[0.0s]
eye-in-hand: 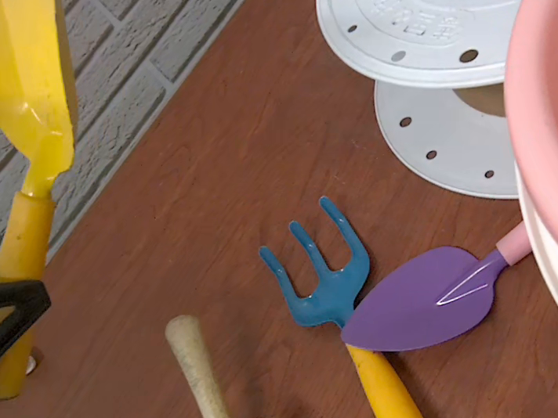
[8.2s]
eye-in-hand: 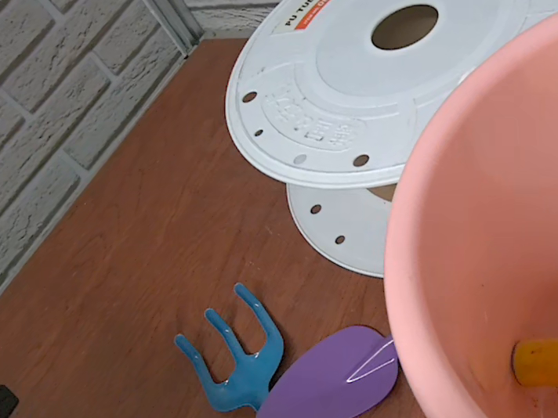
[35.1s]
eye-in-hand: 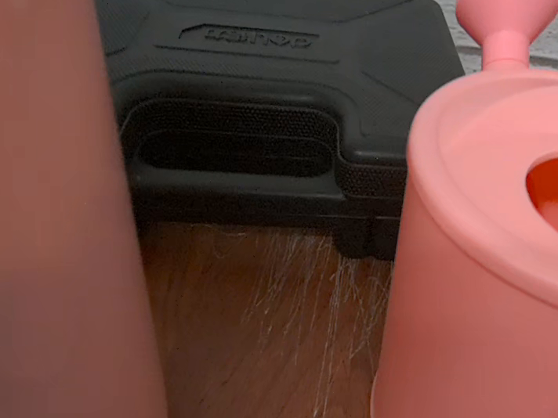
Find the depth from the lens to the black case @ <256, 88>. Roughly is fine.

The depth is 26 centimeters.

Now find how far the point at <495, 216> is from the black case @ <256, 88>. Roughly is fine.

About 17 centimeters, straight-line.

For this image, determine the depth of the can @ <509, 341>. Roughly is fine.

The camera is 10 centimeters from the can @ <509, 341>.

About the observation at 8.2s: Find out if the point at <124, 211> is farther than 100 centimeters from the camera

No

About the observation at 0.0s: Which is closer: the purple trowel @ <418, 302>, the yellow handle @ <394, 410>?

Closer: the yellow handle

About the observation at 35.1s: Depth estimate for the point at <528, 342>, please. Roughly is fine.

Maybe 10 centimeters.

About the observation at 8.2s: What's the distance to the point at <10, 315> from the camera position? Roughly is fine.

Roughly 62 centimeters from the viewpoint.

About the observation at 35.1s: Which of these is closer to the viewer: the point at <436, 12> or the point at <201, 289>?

Going with the point at <201, 289>.

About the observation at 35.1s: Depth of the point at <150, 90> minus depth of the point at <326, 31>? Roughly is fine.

My estimate is -4 centimeters.

